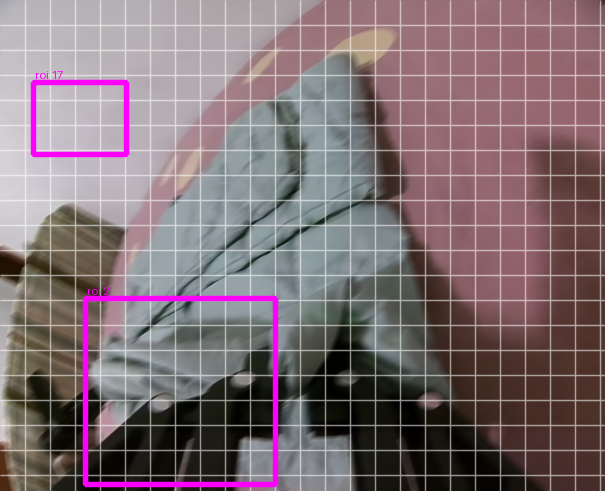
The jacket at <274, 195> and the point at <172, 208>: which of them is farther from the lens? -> point at <172, 208>
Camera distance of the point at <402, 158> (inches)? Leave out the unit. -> 6.2
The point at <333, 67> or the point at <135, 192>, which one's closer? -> point at <333, 67>
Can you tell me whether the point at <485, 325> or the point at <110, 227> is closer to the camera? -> point at <485, 325>
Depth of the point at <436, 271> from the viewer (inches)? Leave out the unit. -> 4.7
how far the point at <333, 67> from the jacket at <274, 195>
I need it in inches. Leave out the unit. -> 5.5
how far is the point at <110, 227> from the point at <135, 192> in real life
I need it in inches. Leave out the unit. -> 14.1
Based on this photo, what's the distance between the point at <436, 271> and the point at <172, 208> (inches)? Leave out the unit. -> 13.5
